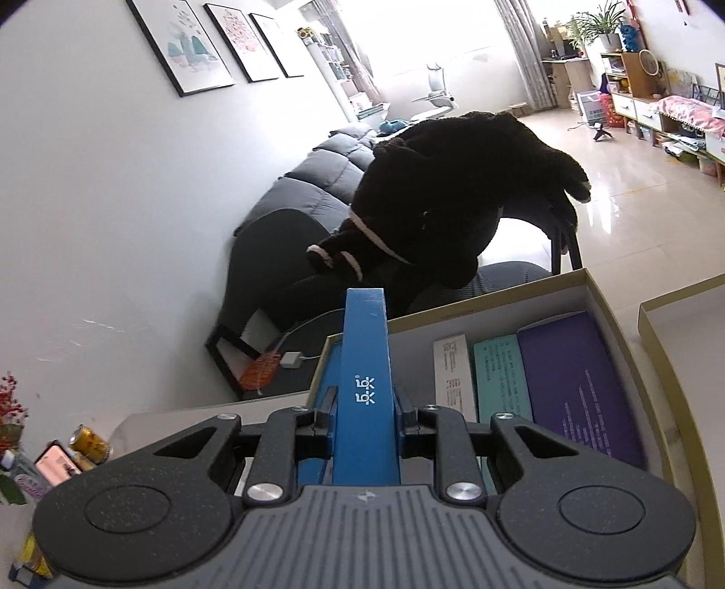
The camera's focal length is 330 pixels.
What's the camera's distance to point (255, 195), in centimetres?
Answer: Approximately 145.0 centimetres.
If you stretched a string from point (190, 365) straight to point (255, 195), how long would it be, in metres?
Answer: My estimate is 0.880 metres.
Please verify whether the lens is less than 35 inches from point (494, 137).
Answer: Yes
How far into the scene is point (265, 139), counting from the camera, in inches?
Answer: Somewhere near 64.7 inches.
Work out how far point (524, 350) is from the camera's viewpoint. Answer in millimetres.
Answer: 245 millimetres, roughly.
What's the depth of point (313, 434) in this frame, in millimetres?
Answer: 92 millimetres.
